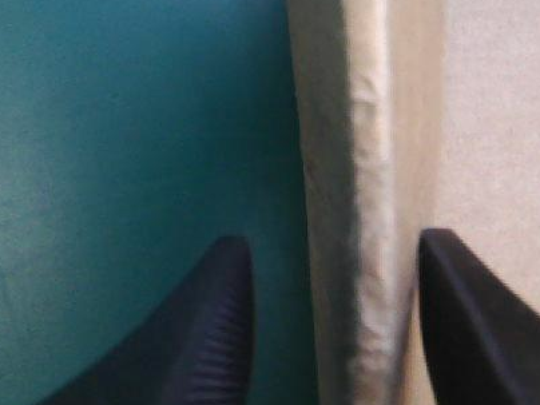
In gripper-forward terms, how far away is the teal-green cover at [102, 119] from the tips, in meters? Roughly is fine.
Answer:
Approx. 0.07 m.
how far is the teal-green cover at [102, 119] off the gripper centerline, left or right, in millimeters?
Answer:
I'd say 62 mm left.
